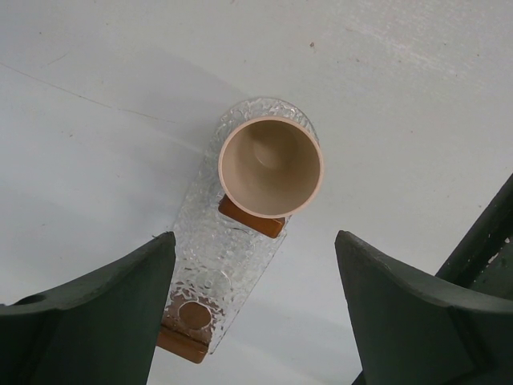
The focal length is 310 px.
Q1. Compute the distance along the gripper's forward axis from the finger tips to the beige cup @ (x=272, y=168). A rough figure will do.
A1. 16 cm

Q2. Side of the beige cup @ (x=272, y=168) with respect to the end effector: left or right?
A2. Right

